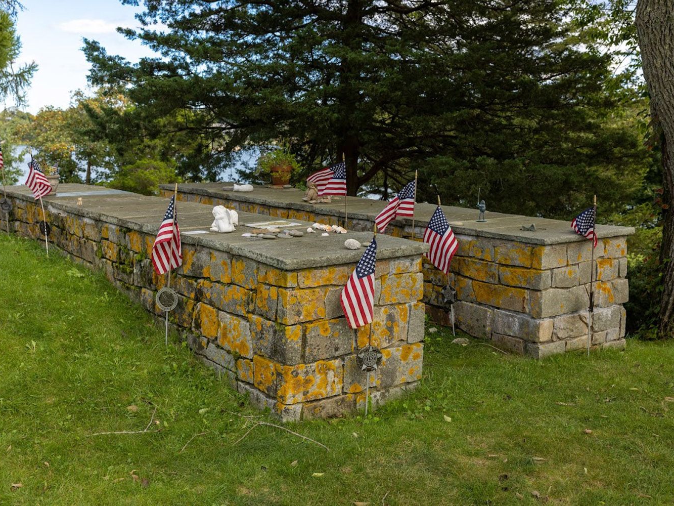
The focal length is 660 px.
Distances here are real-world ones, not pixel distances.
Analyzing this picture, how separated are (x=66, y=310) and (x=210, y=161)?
8.00 metres

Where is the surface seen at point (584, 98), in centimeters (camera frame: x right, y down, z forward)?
(432, -269, 1164)

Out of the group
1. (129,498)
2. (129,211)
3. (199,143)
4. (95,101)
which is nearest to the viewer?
(129,498)

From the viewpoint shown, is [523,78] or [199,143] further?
[199,143]

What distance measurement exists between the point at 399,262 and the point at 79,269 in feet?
12.0

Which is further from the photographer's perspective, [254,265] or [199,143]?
[199,143]

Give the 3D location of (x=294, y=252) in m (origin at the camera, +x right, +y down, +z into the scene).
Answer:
(-0.30, 0.00, 4.54)

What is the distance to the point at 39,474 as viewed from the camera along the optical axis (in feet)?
12.3

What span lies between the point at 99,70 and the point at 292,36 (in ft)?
11.3

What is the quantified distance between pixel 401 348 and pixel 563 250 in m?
2.08

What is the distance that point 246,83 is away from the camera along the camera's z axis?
10974 millimetres

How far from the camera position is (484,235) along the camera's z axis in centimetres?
642

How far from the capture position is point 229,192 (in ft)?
32.6

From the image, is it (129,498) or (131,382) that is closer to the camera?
(129,498)

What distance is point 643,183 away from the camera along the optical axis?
15.5 meters

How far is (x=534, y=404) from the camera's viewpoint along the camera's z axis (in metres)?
5.10

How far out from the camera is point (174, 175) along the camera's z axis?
60.5ft

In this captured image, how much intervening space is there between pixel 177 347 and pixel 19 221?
447cm

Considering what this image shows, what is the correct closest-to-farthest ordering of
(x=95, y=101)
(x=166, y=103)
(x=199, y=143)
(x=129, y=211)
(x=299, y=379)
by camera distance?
(x=299, y=379)
(x=129, y=211)
(x=166, y=103)
(x=199, y=143)
(x=95, y=101)

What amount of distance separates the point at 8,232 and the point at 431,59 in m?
6.76

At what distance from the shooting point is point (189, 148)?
66.0 ft

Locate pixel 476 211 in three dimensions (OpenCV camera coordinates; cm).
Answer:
(167, -50, 795)

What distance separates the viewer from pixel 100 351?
5.08m
